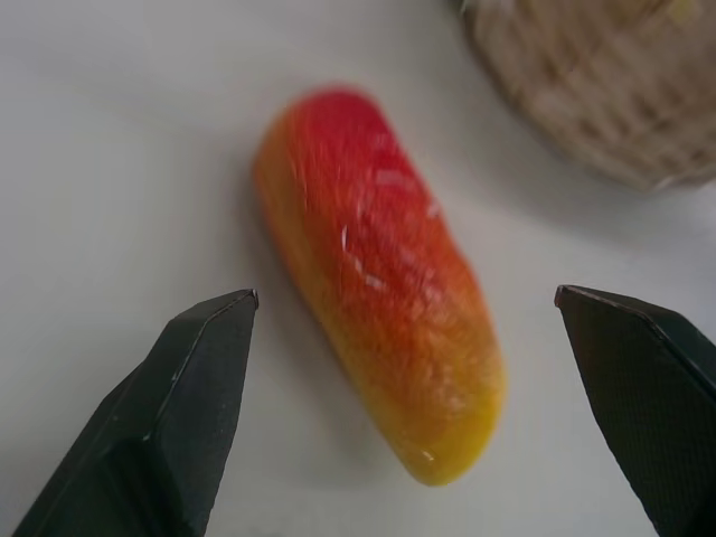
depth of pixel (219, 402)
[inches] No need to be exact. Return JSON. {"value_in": 3}
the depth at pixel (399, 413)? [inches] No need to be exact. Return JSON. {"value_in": 4}
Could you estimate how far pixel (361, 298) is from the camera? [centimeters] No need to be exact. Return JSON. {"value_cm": 11}
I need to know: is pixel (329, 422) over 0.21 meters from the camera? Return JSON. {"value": false}
